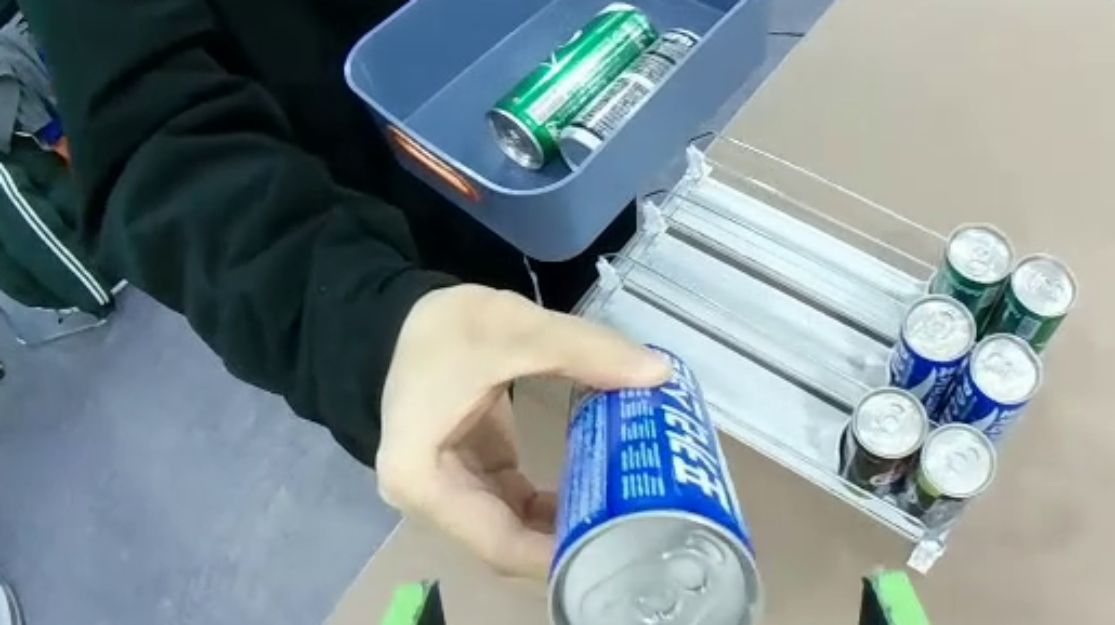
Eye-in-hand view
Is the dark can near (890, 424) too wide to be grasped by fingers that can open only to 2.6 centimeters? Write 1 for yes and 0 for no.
1

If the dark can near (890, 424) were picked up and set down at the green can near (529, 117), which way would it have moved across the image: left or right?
left

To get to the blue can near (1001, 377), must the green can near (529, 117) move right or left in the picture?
right

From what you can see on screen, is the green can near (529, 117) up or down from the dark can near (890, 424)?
up

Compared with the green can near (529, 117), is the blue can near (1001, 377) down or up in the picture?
down

